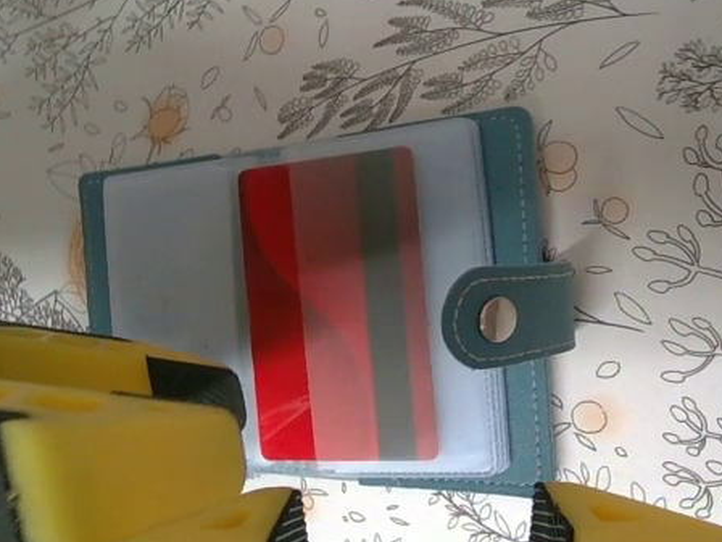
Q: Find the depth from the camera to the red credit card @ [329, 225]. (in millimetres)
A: About 181 mm
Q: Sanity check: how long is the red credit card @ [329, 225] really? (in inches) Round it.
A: About 3 in
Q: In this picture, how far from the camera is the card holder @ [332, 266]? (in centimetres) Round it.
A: About 18 cm
